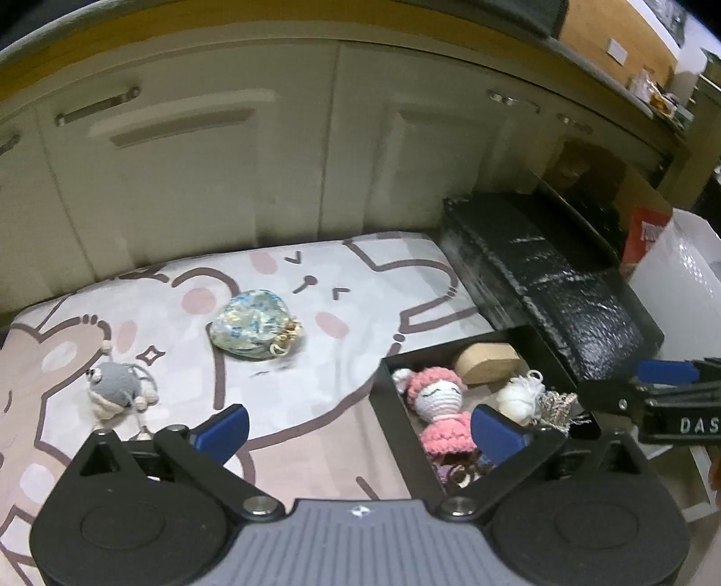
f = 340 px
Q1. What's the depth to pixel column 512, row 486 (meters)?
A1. 0.066 m

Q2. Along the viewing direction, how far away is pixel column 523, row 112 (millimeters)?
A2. 403 mm

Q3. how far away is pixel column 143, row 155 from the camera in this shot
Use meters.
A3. 0.287 m

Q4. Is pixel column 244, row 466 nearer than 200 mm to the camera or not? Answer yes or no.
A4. No

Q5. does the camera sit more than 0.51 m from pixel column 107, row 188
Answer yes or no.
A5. No

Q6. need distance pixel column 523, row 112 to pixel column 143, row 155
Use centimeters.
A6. 53.2 cm

